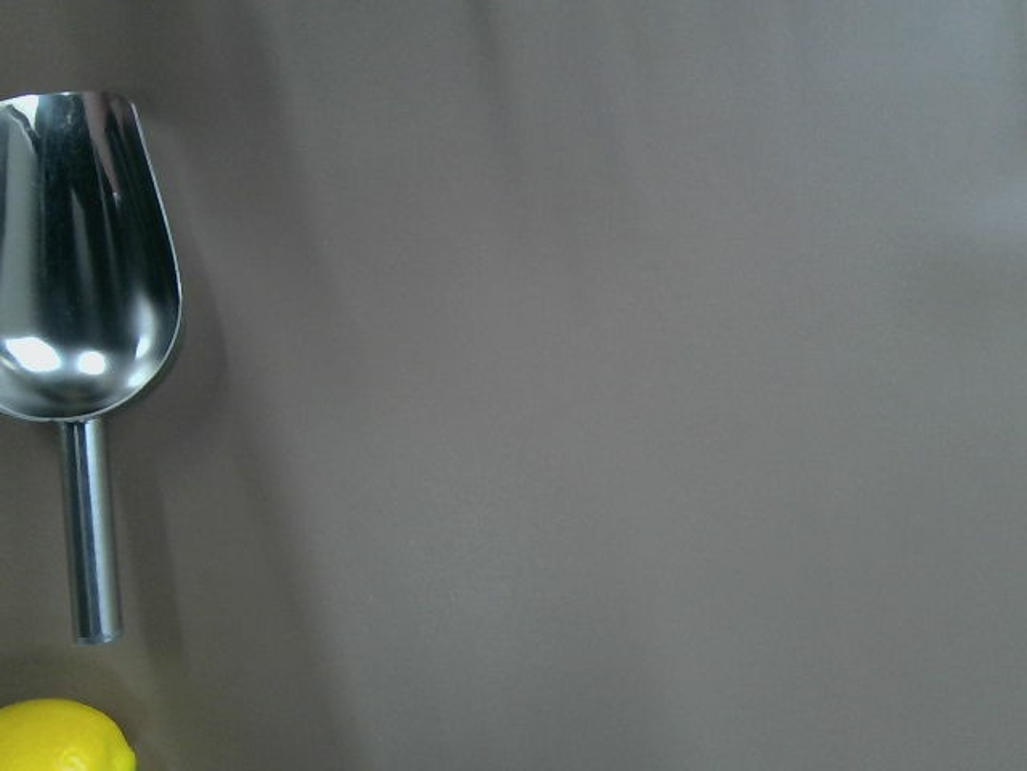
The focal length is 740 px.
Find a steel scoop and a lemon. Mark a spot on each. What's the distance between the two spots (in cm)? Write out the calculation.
Steel scoop: pixel (90, 293), depth: about 32.3 cm
Lemon: pixel (48, 734), depth: about 33.2 cm
Difference across the image: about 19.9 cm
Depth difference = 33.2 - 32.3 = 0.9 cm
Distance = sqrt(difference across the image^2 + depth difference^2) = sqrt(19.9^2 + 0.9^2) = 19.9 cm
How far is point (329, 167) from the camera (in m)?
0.351
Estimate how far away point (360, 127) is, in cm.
35.0
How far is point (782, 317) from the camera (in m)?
0.383
